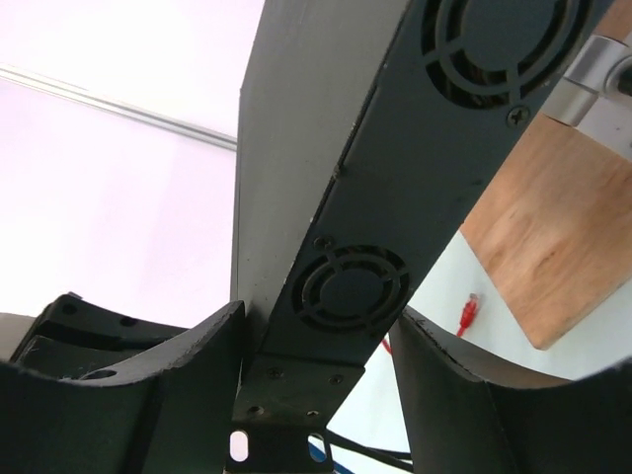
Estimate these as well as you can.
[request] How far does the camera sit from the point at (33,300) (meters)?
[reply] I'd say 0.860 m.
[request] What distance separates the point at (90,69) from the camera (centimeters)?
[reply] The depth is 91.9 cm.
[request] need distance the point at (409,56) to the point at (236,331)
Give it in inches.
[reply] roughly 4.0 in
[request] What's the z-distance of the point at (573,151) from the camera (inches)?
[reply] 14.9 in, roughly.
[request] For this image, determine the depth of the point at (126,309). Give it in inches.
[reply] I'd estimate 36.3 in.
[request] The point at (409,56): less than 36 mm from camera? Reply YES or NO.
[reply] NO
